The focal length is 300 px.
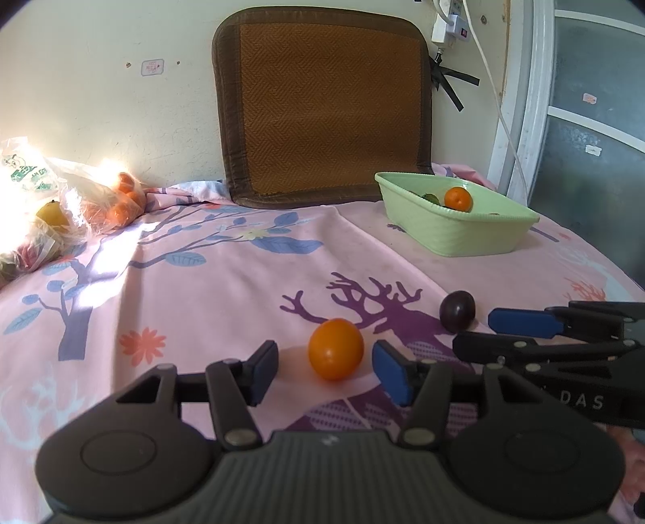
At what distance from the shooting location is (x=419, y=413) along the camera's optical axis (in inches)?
2.69

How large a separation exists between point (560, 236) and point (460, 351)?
0.414 meters

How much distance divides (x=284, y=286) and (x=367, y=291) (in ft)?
0.207

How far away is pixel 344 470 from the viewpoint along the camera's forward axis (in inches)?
1.94

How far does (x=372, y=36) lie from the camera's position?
0.371 meters

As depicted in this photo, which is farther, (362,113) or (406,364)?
(362,113)

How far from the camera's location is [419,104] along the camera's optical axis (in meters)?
0.469

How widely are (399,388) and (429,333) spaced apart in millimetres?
92

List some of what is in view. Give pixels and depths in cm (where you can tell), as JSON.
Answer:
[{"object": "cloth", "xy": [210, 290], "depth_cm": 21.1}, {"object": "orange", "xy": [336, 349], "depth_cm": 14.3}, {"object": "white cable", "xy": [488, 70]}]

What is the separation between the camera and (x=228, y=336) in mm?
174

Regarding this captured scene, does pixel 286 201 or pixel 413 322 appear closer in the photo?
pixel 413 322

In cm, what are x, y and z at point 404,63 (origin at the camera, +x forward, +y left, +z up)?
(41.8, -13.0, 37.7)

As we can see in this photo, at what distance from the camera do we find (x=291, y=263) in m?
0.252

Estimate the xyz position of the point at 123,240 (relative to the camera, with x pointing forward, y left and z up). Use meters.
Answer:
(0.269, 0.225, 0.041)

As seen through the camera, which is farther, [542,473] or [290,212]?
[290,212]

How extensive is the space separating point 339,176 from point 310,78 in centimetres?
17.2

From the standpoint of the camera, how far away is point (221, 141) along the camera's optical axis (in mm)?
391

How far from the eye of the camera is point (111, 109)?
0.959ft
